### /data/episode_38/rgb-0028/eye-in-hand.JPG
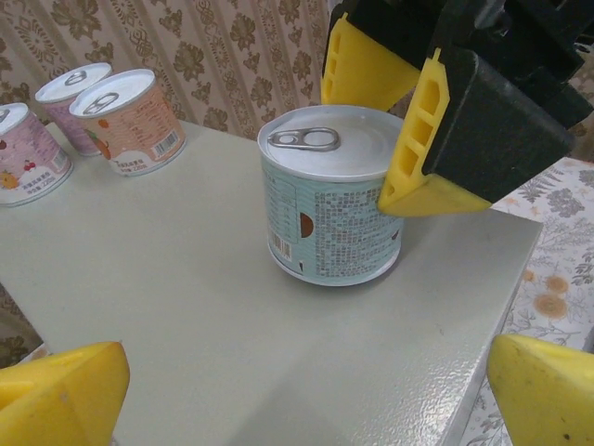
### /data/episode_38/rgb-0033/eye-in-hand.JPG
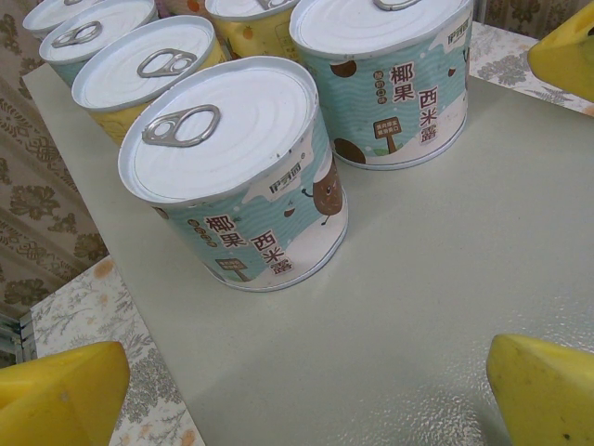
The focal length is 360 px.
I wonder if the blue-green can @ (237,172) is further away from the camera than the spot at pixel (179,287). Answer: No.
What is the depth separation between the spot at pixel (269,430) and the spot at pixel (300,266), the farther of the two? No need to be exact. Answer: Roughly 24 mm.
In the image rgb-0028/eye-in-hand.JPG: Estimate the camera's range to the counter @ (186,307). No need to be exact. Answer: Roughly 206 mm.
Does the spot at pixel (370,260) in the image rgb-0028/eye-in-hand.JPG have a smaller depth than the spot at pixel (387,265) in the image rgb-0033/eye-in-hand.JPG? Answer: No.
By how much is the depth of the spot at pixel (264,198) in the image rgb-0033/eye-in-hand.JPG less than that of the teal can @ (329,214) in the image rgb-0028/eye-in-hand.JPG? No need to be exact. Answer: 41 mm.
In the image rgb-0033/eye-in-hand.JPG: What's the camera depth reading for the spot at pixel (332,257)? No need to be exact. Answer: Roughly 154 mm.
